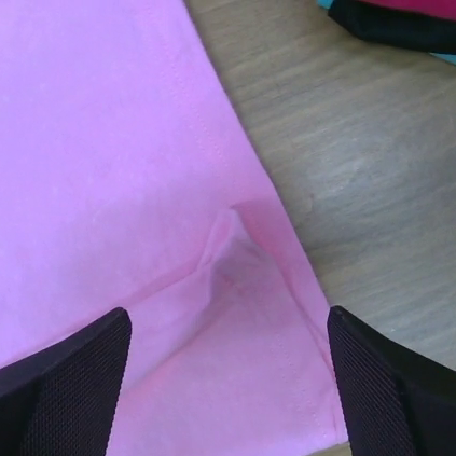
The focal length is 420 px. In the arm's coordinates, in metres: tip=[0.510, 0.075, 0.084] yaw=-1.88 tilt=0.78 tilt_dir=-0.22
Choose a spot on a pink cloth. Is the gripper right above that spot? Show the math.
Pink cloth: at (81, 177)
Where the gripper would land: (242, 287)
Offset right in the picture ≈ -0.079 m
Offset up in the picture ≈ 0.056 m
Picture right, in the arm's axes = (cos(yaw), sin(yaw)) = (cos(-1.88), sin(-1.88)) = (-0.304, -0.953)
Picture up, in the arm's axes = (-sin(yaw), cos(yaw)) = (0.953, -0.304)
Move = offset right × picture right + offset up × picture up = -0.079 × (-0.304, -0.953) + 0.056 × (0.953, -0.304) = (0.077, 0.058) m
New position = tip + move = (0.510, 0.075) + (0.077, 0.058) = (0.587, 0.133) m
Distance to move = √(0.077² + 0.058²) = 0.096 m
Lined up (within 0.02 m)? 0.096 ≥ 0.02, so no
